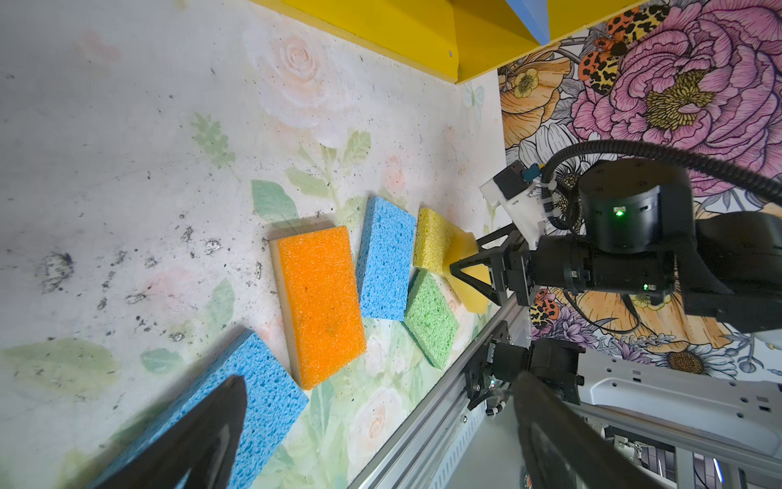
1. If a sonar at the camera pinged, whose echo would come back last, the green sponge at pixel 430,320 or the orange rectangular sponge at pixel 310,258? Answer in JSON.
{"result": "the green sponge"}
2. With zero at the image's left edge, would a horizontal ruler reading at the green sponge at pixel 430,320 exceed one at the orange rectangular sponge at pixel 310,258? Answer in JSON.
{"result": "yes"}
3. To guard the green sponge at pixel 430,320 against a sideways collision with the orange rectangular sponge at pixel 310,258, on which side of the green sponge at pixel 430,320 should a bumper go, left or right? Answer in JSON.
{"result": "left"}
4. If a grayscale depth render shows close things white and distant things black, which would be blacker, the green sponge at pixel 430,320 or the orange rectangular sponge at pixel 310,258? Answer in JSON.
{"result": "the green sponge"}
